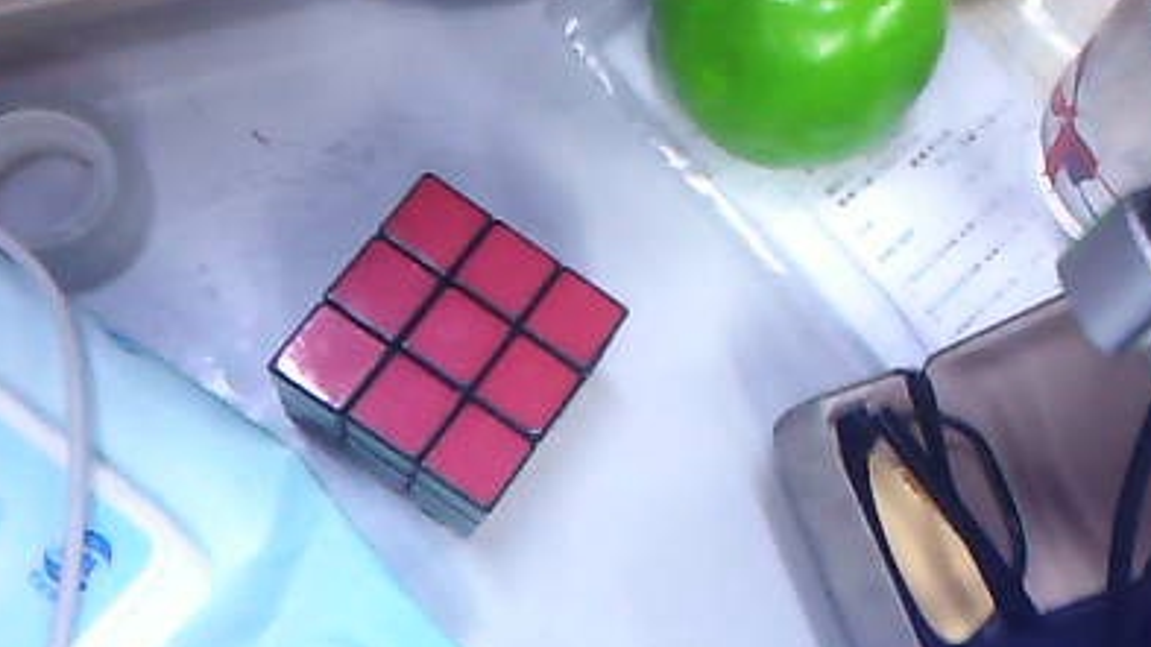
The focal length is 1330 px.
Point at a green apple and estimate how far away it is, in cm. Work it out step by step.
Location: (801, 1)
Opposite edges: (654, 10), (944, 10)
Span in the image = 944 - 654 = 290 px
True span: about 7.6 cm
Distance from the camera = focal length * true span / span in the image = 1330 * 7.6 / 290 = 34.9 cm
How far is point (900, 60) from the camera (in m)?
0.342
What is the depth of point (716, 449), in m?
0.364
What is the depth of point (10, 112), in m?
0.327
